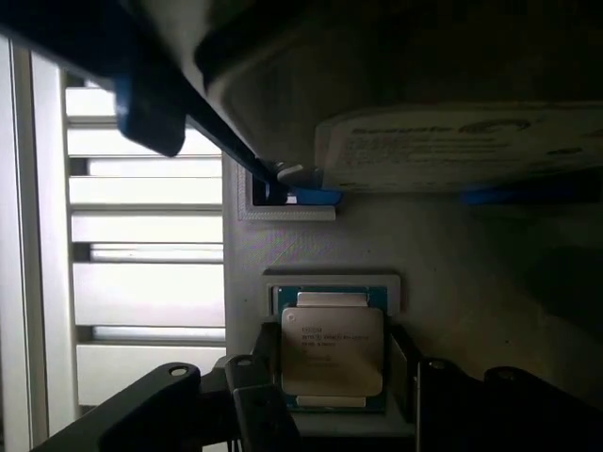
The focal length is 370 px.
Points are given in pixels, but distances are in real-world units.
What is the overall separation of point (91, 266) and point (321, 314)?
0.11m

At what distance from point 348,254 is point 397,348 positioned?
47 millimetres

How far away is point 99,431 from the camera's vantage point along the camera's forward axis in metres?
0.07

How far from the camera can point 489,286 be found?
0.16 metres

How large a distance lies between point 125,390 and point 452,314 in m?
0.13

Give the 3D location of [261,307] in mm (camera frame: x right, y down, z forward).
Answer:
(-17, 33, 160)

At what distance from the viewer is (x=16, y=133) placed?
170 mm

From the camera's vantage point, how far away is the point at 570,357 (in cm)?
16.0

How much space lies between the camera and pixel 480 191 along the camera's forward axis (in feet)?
0.49

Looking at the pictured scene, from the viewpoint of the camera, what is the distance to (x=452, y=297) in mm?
161

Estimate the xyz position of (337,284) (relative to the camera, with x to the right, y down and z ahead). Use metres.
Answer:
(0.015, 0.022, 0.153)

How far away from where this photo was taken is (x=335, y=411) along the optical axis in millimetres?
152

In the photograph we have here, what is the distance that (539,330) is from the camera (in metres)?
0.16

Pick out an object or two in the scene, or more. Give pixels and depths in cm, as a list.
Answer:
- cpu [331,350]: 14.0 cm
- grey fixture [394,282]: 15.2 cm

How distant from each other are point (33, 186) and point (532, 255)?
0.23 metres

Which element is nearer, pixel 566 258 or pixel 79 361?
pixel 566 258
